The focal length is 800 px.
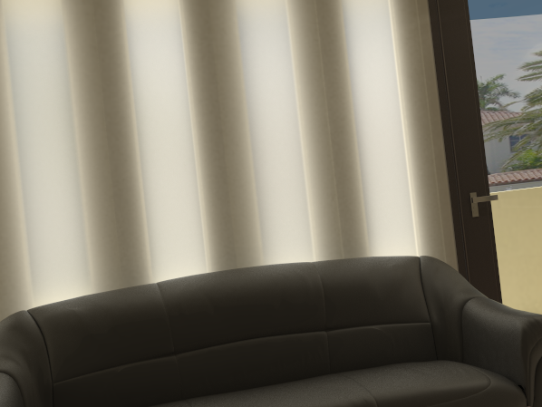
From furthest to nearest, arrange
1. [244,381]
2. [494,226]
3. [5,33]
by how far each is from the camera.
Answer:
[494,226] → [5,33] → [244,381]

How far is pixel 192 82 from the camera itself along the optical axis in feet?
12.8

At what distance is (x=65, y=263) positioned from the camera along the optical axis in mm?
3760

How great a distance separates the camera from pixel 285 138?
4.01 m

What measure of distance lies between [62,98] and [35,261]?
76 cm

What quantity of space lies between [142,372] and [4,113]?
134cm

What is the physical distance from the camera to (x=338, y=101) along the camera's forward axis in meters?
4.08

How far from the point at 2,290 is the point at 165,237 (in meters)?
0.77

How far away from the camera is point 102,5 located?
3.82 meters

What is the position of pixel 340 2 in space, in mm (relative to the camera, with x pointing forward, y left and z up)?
(4094, -357, 1035)

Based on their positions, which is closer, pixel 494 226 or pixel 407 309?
pixel 407 309

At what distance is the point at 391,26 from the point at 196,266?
1.60 metres

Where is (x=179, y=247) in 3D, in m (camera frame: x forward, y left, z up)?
(3.88, 0.44, -0.21)

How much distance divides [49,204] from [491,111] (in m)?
2.37

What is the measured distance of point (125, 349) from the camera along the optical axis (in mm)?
3396

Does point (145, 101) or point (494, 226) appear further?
point (494, 226)

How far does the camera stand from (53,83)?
376 centimetres

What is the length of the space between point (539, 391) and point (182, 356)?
147 cm

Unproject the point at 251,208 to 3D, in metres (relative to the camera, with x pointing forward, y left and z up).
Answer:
(3.97, 0.10, -0.03)

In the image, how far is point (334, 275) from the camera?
3691 mm

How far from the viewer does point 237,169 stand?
3.95 metres

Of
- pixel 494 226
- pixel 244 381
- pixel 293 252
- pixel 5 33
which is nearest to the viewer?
pixel 244 381

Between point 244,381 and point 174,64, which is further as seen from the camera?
point 174,64
